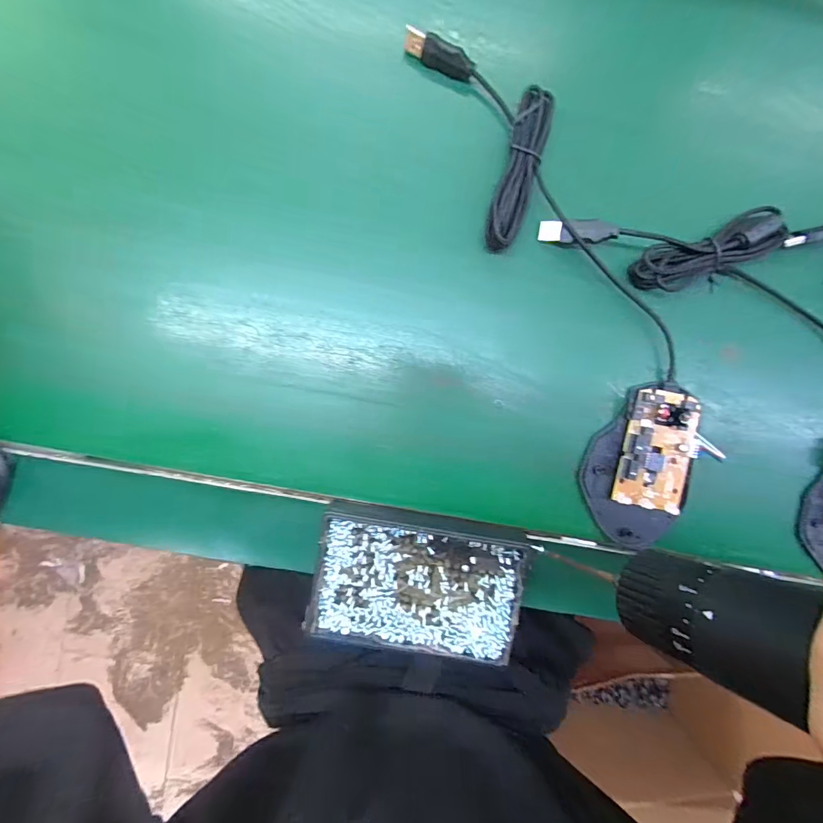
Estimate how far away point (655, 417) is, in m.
0.266
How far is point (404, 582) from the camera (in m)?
0.280
